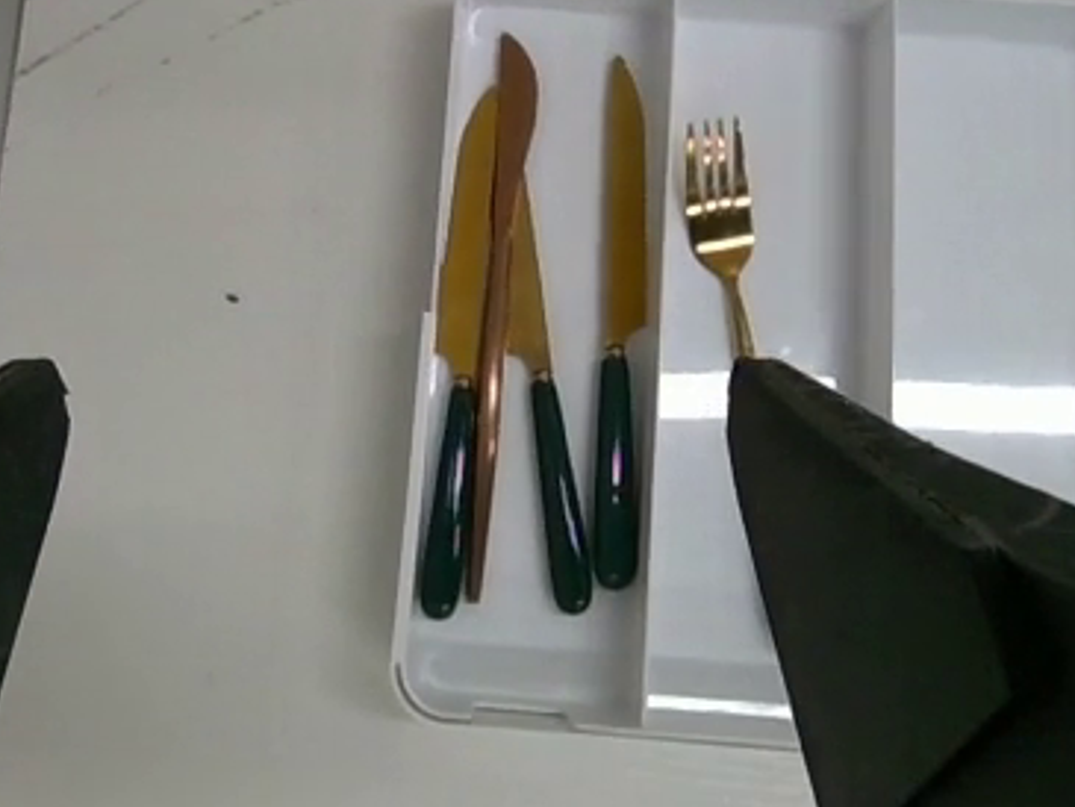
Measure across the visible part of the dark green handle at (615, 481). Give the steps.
Actual span ≈ 8.5 cm
Edges: (615, 349), (615, 587)
Span in pixels = 587 - 349 = 238 px
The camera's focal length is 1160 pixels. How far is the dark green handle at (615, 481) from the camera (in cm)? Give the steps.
Distance from the camera = focal length * actual span / span in pixels = 1160 * 8.5 / 238 = 41.4 cm
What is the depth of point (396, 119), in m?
0.450
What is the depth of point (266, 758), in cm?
40.8
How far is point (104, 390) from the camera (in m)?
0.434
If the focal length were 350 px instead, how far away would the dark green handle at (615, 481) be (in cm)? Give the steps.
Distance from the camera = focal length * actual span / span in pixels = 350 * 8.5 / 238 = 12.5 cm
